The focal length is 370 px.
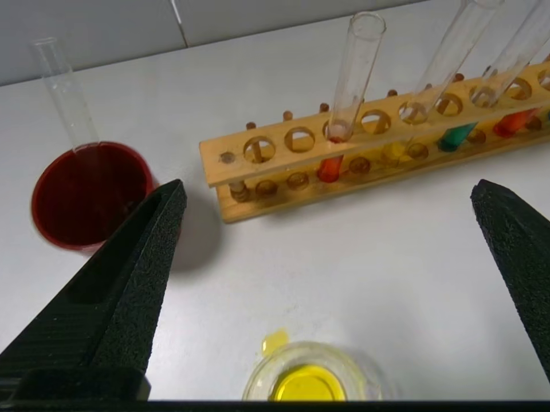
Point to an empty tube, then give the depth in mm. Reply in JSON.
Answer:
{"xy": [65, 91], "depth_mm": 406}

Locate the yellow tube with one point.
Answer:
[395, 150]

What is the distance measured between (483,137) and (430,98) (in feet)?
0.45

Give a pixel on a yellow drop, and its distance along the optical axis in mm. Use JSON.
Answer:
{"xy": [274, 340], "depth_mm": 303}

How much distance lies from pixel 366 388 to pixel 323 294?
79 mm

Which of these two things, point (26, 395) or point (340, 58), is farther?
point (340, 58)

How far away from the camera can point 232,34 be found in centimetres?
42.1

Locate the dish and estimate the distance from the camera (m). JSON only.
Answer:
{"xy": [309, 377], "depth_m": 0.287}

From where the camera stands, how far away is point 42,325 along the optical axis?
73mm

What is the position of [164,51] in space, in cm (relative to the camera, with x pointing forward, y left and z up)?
(42.3, 12.4, 17.4)

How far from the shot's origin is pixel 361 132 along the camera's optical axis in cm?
27.0

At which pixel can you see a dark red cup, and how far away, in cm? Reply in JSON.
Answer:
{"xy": [88, 194], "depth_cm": 30.4}

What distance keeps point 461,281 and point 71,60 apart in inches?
17.84

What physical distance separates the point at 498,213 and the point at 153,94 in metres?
0.38

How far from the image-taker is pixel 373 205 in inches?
13.46

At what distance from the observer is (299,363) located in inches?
11.41

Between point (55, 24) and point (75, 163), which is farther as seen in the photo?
point (55, 24)

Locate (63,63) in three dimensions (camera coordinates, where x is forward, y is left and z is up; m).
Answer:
(0.404, 0.223, 0.152)

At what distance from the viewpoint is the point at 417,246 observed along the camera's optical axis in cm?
32.5

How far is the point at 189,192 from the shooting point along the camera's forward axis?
0.36 meters

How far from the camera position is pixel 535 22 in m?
0.21
